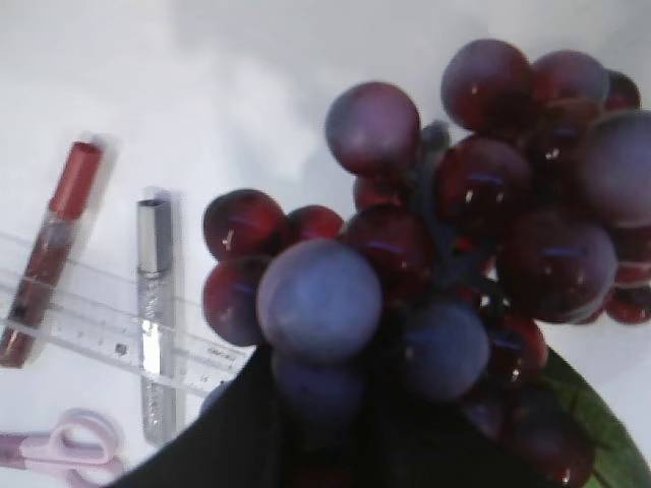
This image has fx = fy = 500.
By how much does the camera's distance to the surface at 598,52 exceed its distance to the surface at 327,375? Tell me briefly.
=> Roughly 3.8 inches.
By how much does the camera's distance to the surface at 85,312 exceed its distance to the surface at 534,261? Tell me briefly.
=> Roughly 6.2 inches.
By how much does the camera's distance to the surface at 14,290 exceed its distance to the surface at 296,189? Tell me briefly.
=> Roughly 1.3 inches.
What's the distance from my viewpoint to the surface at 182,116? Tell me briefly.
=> 8.0 inches, roughly.
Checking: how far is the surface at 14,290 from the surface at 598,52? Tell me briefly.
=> It comes to 10.4 inches.
